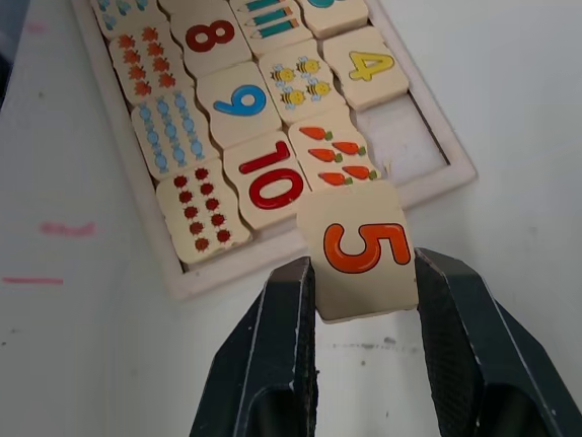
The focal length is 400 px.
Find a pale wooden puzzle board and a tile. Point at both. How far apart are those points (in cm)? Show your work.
Pale wooden puzzle board: pixel (397, 127), depth ≈ 16.5 cm
Tile: pixel (352, 227), depth ≈ 10.1 cm
Difference in the image plane ≈ 5.0 cm
Depth difference = 16.5 - 10.1 = 6.4 cm
Distance = sqrt(difference in the image plane^2 + depth difference^2) = sqrt(5.0^2 + 6.4^2) = 8.1 cm
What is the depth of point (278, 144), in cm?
15.9
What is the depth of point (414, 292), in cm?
9.7
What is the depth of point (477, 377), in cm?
6.2
